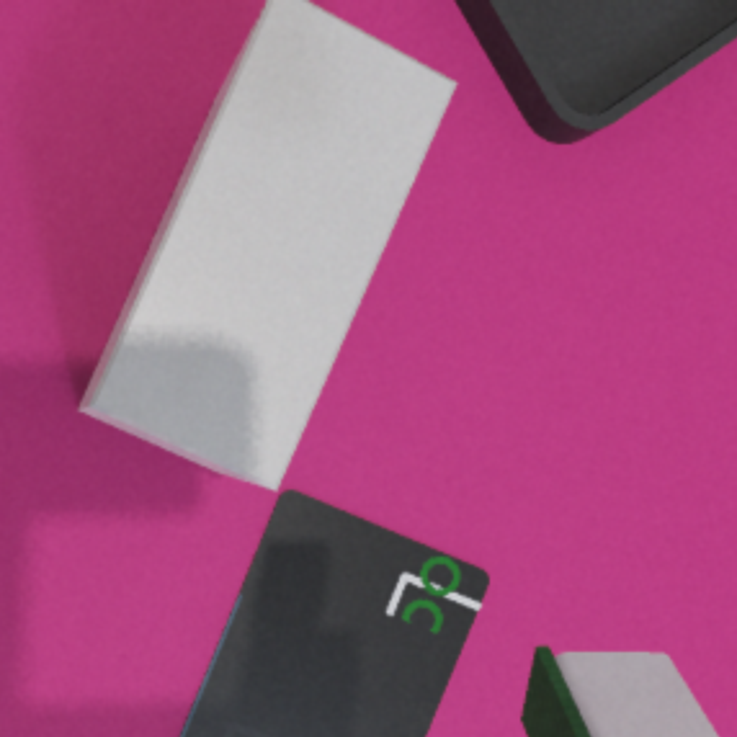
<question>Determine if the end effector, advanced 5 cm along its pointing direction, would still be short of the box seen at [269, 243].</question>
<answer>Yes.</answer>
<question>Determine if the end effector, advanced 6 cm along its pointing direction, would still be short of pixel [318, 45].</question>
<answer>Yes.</answer>
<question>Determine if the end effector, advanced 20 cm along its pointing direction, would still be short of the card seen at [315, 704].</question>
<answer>No.</answer>
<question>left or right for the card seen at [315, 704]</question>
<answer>The card seen at [315, 704]? right.</answer>
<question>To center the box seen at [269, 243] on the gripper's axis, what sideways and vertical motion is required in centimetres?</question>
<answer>Slide 1.0 cm to the right and 1.9 cm up.</answer>
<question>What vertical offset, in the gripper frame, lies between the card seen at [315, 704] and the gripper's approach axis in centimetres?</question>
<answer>Nudge it 9.1 cm down.</answer>
